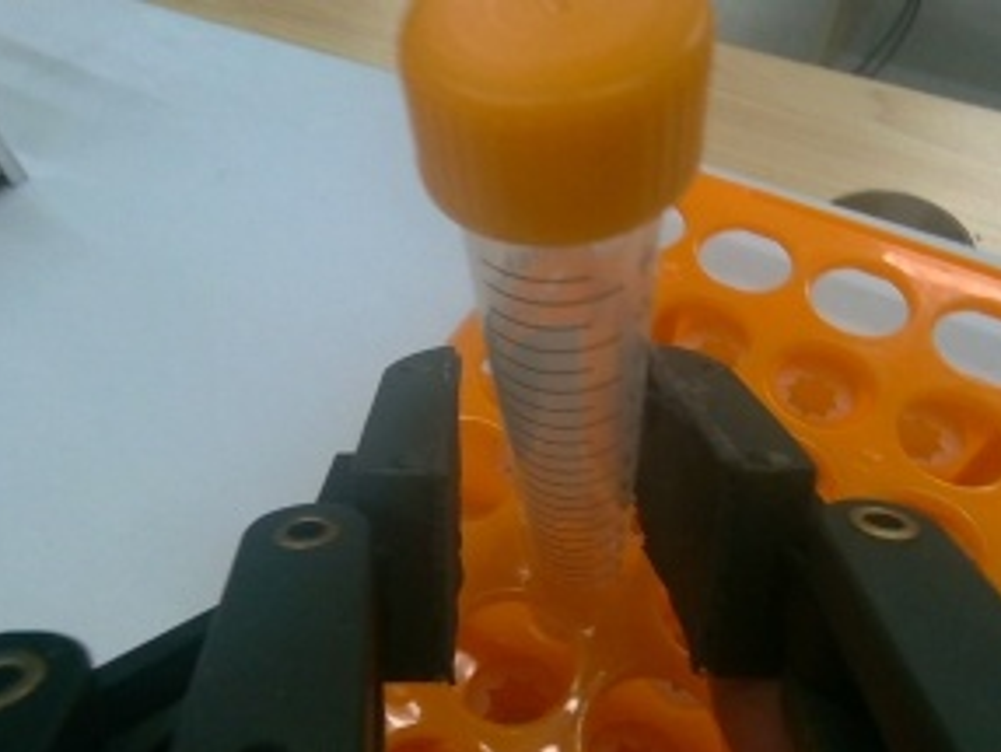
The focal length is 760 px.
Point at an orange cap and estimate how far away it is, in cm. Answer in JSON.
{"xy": [554, 85], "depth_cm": 4.3}
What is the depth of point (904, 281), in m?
0.144
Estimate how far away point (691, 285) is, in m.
0.146
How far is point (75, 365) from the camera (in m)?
0.206
